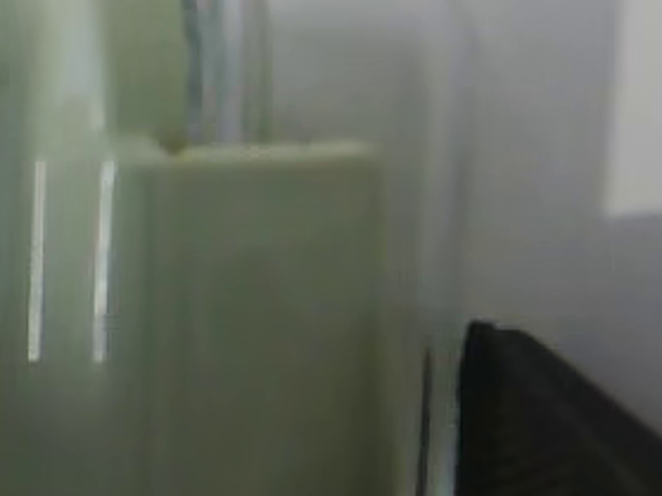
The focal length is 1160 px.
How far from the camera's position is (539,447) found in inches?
4.05

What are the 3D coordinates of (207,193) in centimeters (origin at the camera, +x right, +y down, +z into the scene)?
(-0.9, -0.4, 8.9)

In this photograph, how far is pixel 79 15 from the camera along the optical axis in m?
0.090

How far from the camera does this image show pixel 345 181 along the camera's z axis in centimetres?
9.7

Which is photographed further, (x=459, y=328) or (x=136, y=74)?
(x=459, y=328)

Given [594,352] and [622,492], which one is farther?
[594,352]

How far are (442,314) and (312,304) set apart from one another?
0.187 ft

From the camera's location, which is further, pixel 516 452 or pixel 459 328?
pixel 459 328

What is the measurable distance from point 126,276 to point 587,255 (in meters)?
0.064

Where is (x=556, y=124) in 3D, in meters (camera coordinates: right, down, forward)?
(0.025, -0.014, 0.137)

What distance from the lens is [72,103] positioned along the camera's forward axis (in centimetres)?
9.0

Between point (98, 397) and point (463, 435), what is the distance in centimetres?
4.4

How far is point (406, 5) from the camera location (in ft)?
0.489

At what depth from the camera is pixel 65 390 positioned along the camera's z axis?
0.092m

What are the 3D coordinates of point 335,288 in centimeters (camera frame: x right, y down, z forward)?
(0.0, 0.3, 9.8)

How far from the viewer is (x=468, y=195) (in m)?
0.148

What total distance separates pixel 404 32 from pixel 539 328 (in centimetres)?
4.0

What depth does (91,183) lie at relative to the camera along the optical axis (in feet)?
0.293

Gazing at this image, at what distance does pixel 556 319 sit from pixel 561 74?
0.028m

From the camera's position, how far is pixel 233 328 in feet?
0.302

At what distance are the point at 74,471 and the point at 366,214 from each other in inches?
1.25
